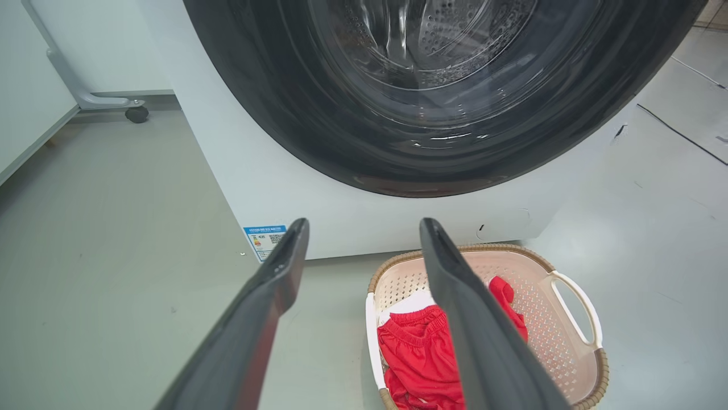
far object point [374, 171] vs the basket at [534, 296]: The basket at [534, 296]
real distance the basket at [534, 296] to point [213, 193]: 77.2 centimeters
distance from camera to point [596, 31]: 30.1 centimeters
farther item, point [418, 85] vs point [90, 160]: Point [90, 160]
